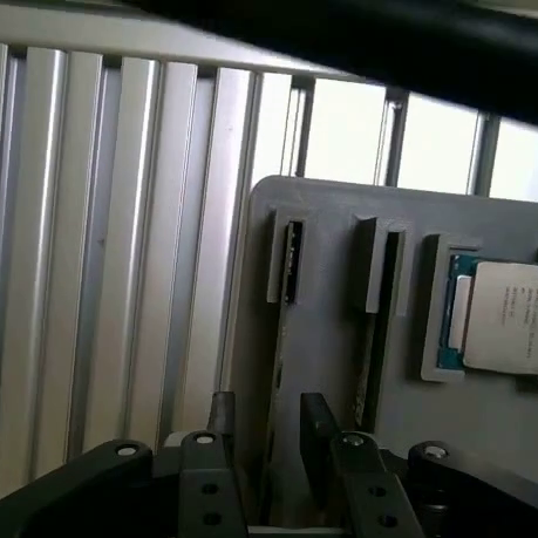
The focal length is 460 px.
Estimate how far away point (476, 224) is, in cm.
18.9
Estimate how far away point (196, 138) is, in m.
0.199
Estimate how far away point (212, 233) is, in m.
0.199
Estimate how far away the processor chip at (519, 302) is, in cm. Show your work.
True span ≈ 4.2 cm
Opposite edges: (509, 372), (525, 264)
Span in pixels = √((525 - 509)² + (372 - 264)²) = 109 px
Distance = focal length · true span / span in pixels = 460 · 4.2 / 109 = 17.7 cm
